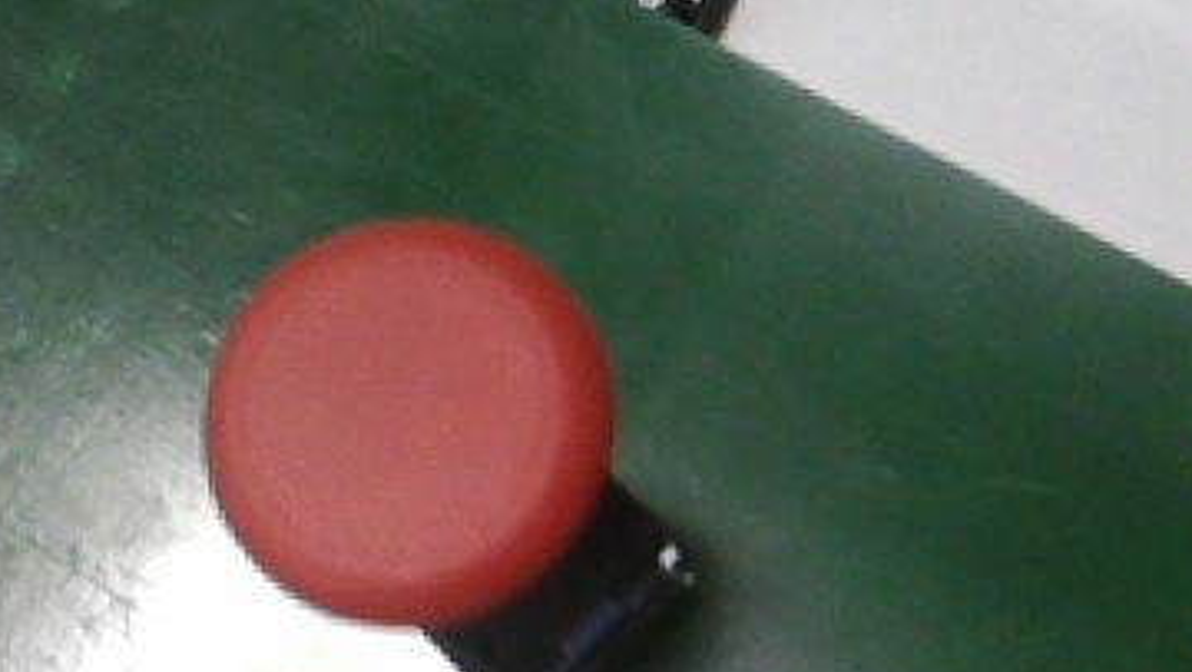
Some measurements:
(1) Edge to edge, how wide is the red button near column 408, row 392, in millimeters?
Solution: I'd say 36 mm.
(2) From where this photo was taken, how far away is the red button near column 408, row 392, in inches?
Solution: The depth is 5.5 in.
